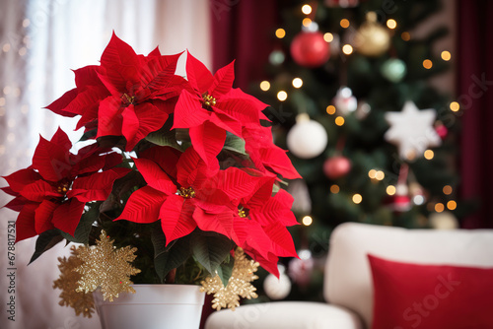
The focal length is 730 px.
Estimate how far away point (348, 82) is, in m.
1.620
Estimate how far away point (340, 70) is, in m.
1.624
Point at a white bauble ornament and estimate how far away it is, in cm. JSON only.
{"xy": [307, 138], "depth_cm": 147.6}
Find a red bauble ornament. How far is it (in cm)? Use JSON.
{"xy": [310, 49], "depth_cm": 153.0}
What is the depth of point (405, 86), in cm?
157.6
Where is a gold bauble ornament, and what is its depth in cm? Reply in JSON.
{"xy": [372, 37], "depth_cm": 154.3}
